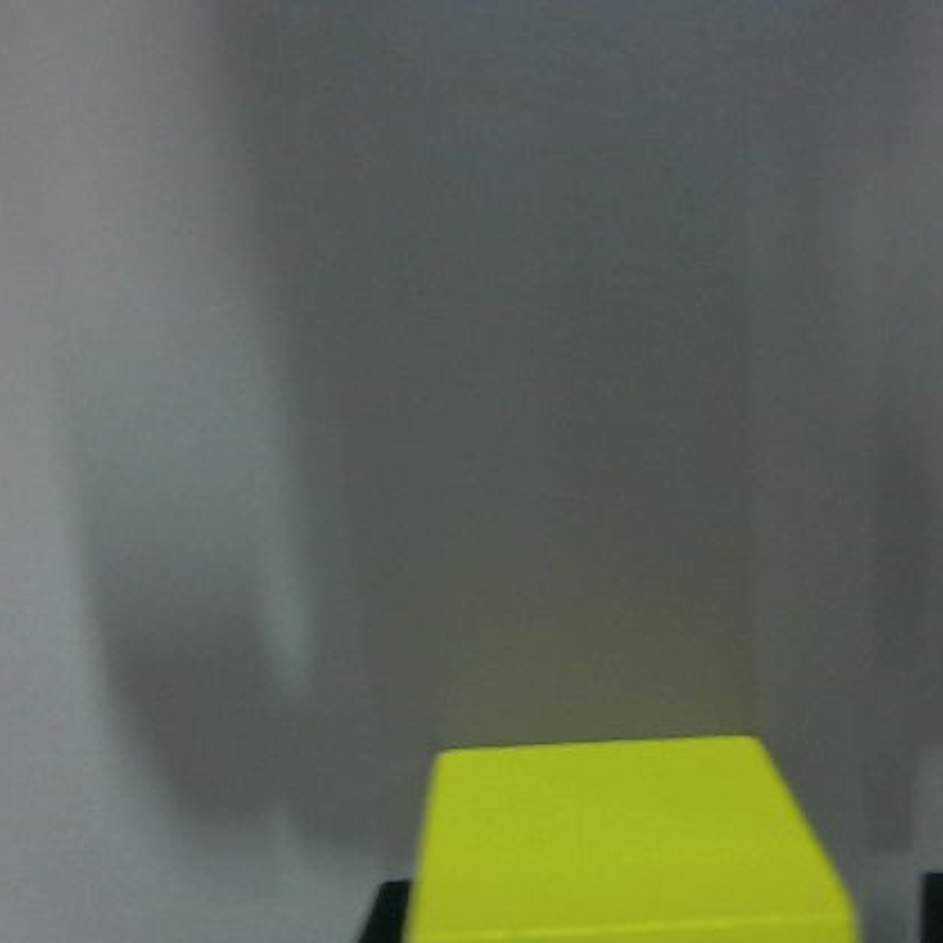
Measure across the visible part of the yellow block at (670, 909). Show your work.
Physical span ≈ 4.9 cm
Endpoints: (409, 909), (851, 909)
Apparent span = 851 − 409 = 442 px
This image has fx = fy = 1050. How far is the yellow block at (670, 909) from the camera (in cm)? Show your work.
Distance from the camera = focal length × physical span ÷ apparent span = 1050 × 4.9 ÷ 442 = 11.6 cm
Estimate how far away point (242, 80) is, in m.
0.138
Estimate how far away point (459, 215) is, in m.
0.144
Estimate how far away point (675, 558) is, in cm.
15.7
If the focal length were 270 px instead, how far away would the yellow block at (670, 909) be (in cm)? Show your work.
Distance from the camera = focal length × physical span ÷ apparent span = 270 × 4.9 ÷ 442 = 3.0 cm
